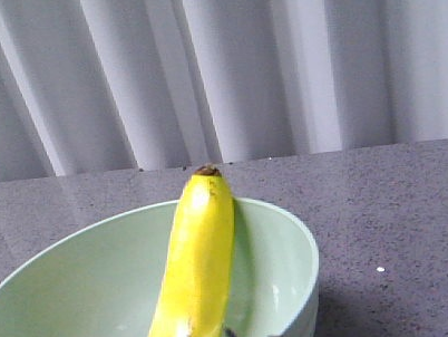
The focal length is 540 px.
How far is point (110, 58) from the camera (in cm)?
67.8
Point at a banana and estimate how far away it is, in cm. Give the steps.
Location: (186, 327)
Opposite edges: (161, 290), (224, 312)
Size in the image = √((224 - 161)² + (312 - 290)²) = 67 px
Actual size ≈ 4.2 cm
Depth = focal length · actual size / size in the image = 540 · 4.2 / 67 = 33.9 cm
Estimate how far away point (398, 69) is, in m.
0.611
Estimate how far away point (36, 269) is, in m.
0.357
